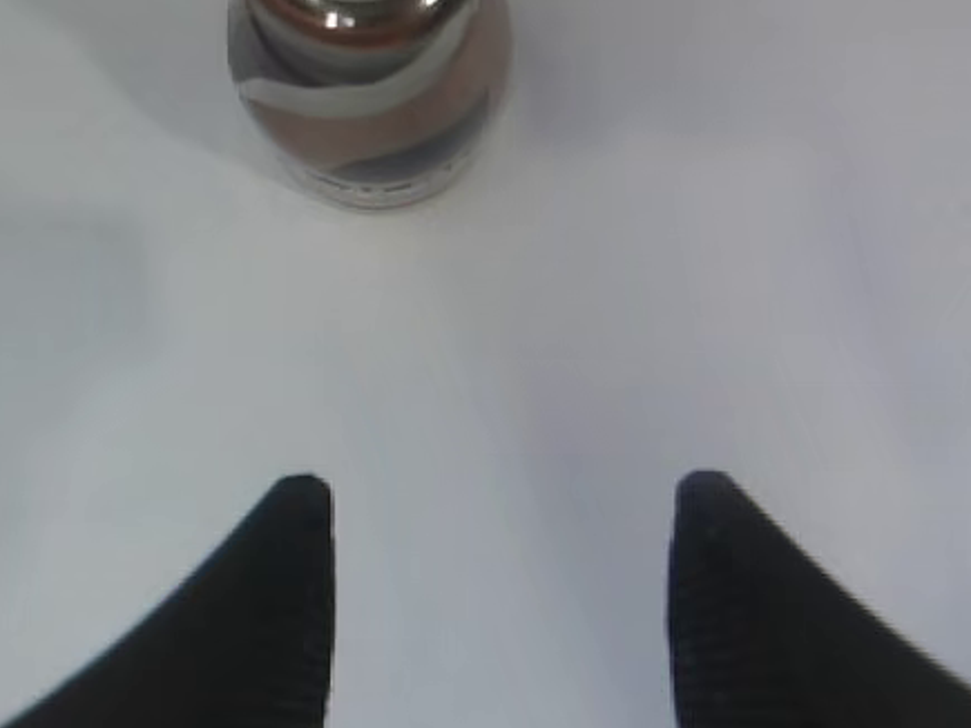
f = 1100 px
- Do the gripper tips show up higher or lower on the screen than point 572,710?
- The gripper tips are higher in the image.
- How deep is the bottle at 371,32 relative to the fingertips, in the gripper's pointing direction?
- That'd be 6.2 cm.
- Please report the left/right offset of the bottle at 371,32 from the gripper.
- Estimate: 1.9 cm left.
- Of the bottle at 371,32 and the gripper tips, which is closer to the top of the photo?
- The bottle at 371,32 is nearer the top of the photo than the gripper tips.
